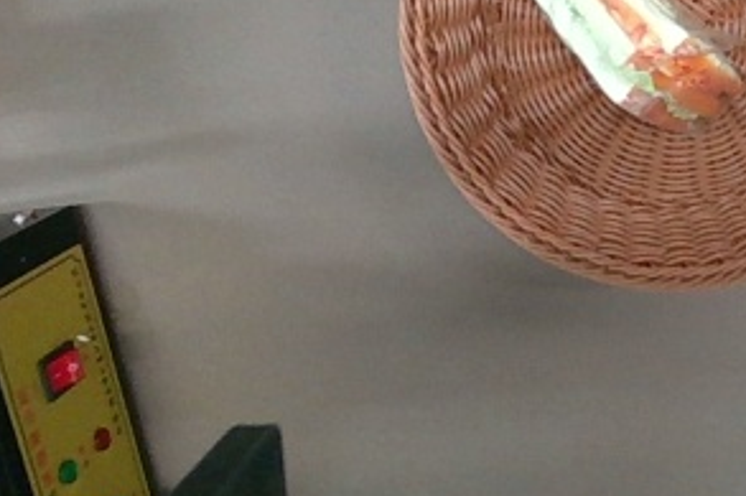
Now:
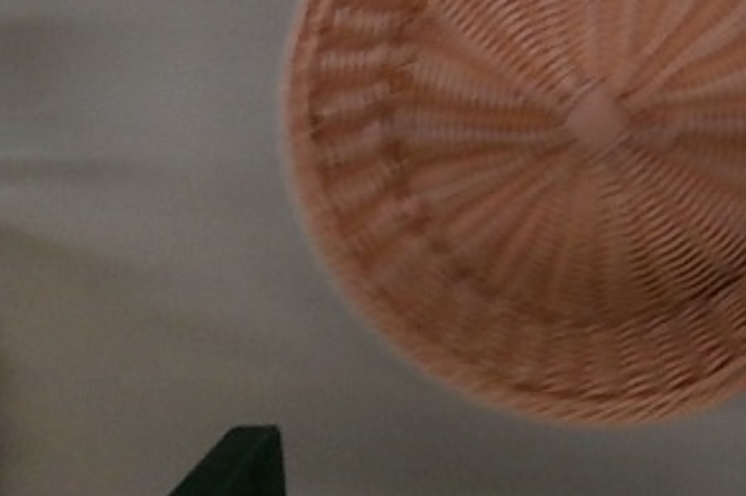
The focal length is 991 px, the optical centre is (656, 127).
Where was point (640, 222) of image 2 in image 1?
[722, 109]
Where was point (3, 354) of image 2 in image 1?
[147, 324]
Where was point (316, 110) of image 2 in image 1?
[431, 46]
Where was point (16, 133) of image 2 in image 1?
[136, 116]
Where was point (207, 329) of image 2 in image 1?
[337, 270]
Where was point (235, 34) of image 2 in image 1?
out of view
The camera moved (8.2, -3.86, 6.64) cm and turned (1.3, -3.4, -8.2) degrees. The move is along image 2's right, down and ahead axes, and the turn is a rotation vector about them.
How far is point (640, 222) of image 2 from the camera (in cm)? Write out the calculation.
In image 1: (722, 109)
Lens distortion: small
Corrected for the turn = (722, 109) rotated by (-1.3, 3.4, 8.2) degrees = (781, 145)
Parallax in x = 781 - 640 = 141 px
Pixels from centre = 781 - 656 = 125 px
Depth = (focal length · move right - pixels from centre · move ahead) / parallax = (991 · 8.2 - 125 · 6.64) / 141 = (8126.2 - 830) / 141 = 7296.2 / 141 = 51.7 cm
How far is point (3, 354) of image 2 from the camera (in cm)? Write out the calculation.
In image 1: (147, 324)
Lens distortion: small
Corrected for the turn = (147, 324) rotated by (-1.3, 3.4, 8.2) degrees = (194, 273)
Parallax in x = 194 - 3 = 191 px
Pixels from centre = 194 - 656 = -462 px
Depth = (focal length · move right - pixels from centre · move ahead) / parallax = (991 · 8.2 - (-462) · 6.64) / 191 = (8126.2 - (-3067.68)) / 191 = 11193.88 / 191 = 58.6 cm
